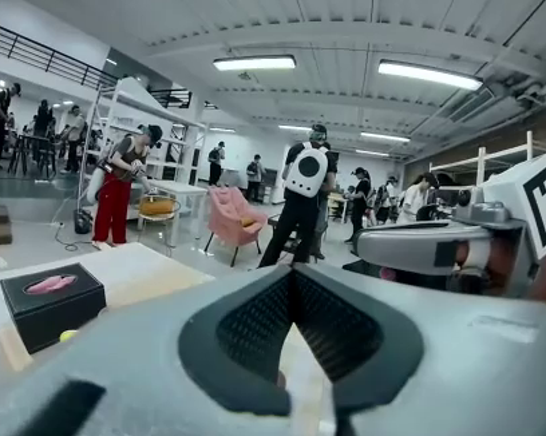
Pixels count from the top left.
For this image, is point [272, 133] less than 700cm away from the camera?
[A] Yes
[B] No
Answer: A
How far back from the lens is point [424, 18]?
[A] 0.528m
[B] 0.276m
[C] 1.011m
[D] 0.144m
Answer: C
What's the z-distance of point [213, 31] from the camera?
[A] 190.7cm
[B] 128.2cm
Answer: A
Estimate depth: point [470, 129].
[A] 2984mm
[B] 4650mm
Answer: A
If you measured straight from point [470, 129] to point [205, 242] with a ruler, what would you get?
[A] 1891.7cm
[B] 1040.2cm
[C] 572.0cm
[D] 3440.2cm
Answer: C
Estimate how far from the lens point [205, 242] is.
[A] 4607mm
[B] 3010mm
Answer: B
